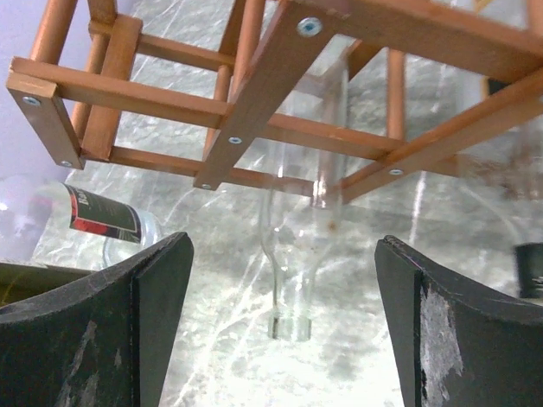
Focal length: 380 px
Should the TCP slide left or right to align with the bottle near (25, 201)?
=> The answer is left.
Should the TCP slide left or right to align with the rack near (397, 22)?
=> The answer is right.
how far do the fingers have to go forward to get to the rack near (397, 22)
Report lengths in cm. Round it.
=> About 5 cm.
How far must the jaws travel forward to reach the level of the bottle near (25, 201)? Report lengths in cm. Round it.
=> 12 cm along the approach axis.
